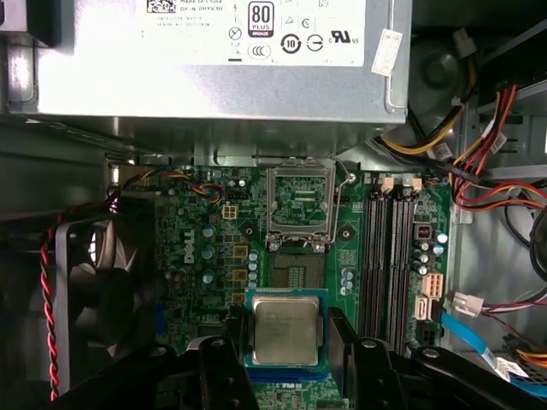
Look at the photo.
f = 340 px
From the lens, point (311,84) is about 0.12 m away.
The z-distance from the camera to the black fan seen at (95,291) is 0.15 m.
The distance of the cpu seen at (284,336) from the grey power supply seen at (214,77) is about 0.11 m.
